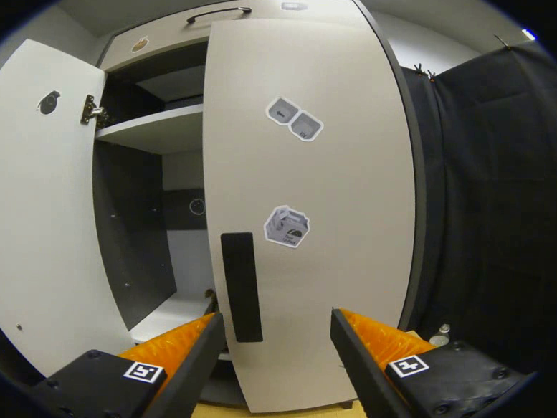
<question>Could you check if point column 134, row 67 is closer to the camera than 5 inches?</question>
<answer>No</answer>
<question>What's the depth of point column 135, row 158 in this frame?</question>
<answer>17.4 inches</answer>
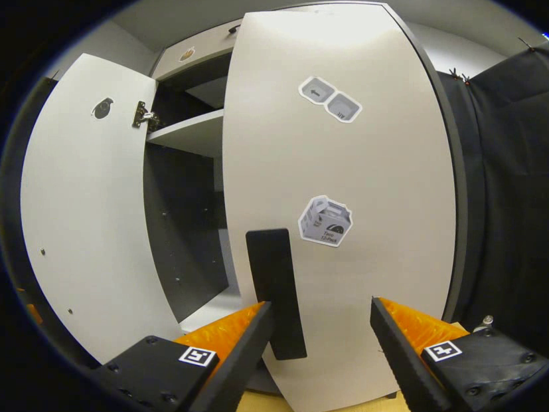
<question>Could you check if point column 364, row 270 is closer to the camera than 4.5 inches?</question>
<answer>No</answer>
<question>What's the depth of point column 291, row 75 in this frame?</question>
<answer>8.0 inches</answer>
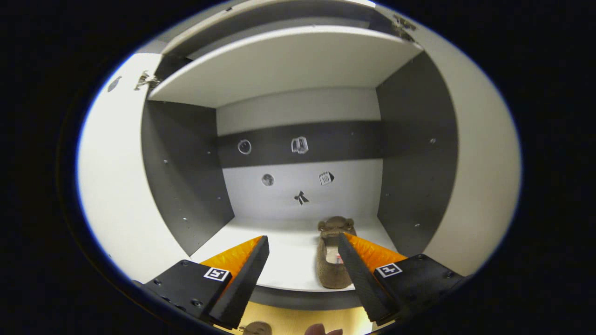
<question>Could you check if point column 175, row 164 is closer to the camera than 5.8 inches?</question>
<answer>No</answer>
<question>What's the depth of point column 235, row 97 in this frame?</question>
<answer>13.9 inches</answer>
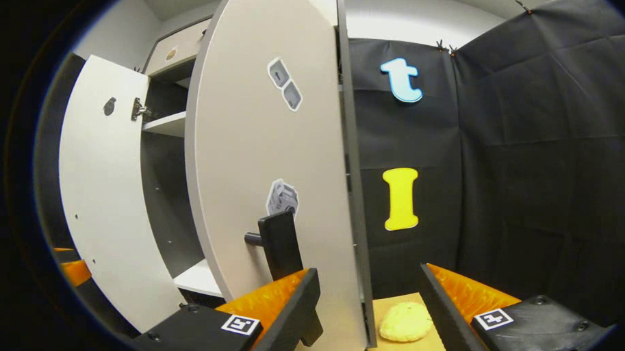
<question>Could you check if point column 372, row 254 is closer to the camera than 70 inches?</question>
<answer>Yes</answer>
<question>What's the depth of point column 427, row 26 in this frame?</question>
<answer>36.7 inches</answer>
